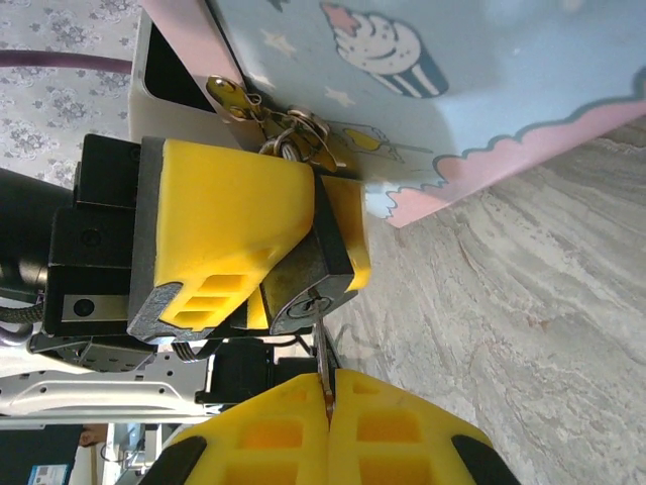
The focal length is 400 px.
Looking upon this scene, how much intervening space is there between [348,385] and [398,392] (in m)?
0.010

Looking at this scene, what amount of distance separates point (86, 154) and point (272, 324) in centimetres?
8.7

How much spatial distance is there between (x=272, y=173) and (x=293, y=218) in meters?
0.011

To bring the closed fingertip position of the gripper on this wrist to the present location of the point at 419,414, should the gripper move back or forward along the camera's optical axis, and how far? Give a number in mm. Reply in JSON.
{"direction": "back", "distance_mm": 24}

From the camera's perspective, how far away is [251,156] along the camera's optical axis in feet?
0.276

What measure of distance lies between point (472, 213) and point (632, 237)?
0.089 m

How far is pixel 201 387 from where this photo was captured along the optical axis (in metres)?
0.417

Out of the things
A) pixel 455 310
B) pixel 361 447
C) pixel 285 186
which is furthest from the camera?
pixel 455 310

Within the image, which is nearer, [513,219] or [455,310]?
[513,219]

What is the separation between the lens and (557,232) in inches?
5.80

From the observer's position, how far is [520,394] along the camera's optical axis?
6.32 inches

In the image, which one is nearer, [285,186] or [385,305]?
[285,186]

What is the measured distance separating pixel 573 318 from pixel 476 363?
0.212ft

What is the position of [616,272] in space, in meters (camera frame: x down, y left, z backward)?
(0.009, -0.092, -0.123)

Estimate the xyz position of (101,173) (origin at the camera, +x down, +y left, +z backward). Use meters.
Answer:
(-0.023, 0.073, -0.129)

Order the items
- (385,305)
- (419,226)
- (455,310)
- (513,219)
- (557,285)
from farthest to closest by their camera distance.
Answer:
(385,305) → (419,226) → (455,310) → (513,219) → (557,285)

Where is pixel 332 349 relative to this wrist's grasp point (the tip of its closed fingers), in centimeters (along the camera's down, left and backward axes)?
(9.8, -0.9, -40.3)

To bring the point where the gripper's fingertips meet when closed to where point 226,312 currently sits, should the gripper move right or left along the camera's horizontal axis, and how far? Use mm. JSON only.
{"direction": "left", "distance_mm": 28}

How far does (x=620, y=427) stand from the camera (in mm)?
118

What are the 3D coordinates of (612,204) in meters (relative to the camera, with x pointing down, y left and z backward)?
(-0.012, -0.093, -0.126)

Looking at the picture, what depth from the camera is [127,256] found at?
0.131 metres

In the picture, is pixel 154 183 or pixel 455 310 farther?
pixel 455 310

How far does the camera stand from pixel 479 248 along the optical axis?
0.646 feet

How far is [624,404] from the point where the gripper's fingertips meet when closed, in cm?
9.3

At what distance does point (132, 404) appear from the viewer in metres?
0.421

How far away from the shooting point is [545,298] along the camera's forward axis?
151 millimetres

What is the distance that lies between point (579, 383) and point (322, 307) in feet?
0.330
